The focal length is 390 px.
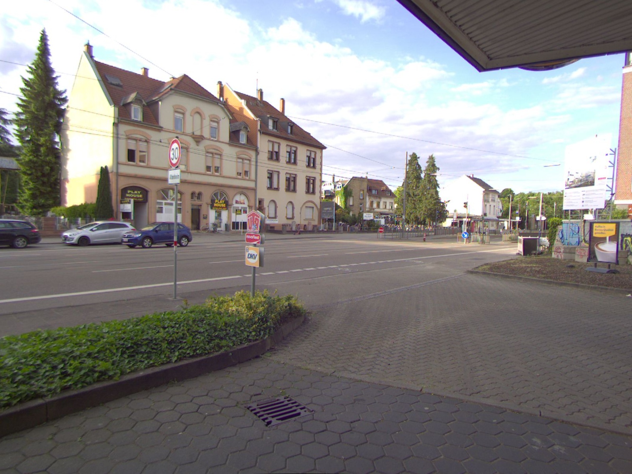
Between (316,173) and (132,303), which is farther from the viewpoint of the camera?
(316,173)

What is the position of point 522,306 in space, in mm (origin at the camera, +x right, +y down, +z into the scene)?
(4091, 1330, 7833)

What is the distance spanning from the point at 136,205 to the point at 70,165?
851cm

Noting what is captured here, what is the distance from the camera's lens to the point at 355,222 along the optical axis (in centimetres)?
5560

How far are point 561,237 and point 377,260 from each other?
1146 cm

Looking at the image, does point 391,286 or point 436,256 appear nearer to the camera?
point 391,286

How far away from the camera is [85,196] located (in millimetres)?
35241

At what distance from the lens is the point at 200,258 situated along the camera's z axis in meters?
15.8

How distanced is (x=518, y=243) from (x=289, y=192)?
3090 cm

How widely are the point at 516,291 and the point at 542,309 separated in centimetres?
233

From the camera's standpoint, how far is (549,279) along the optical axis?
1083 centimetres

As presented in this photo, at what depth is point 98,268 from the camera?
1213cm

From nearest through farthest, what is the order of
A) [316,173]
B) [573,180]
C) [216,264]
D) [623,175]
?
1. [216,264]
2. [573,180]
3. [623,175]
4. [316,173]

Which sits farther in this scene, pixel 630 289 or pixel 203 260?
pixel 203 260

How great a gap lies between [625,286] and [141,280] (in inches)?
474

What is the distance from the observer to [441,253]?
22.3 m

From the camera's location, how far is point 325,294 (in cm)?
941

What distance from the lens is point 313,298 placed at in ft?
29.6

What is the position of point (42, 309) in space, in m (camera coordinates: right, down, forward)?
(-4.91, 1.24, 6.82)

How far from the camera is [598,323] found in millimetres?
6451

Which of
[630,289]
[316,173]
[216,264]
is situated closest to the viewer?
[630,289]

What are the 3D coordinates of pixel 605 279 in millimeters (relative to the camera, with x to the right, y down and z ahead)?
(7369, 1030, 10116)

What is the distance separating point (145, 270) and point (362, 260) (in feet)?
30.4
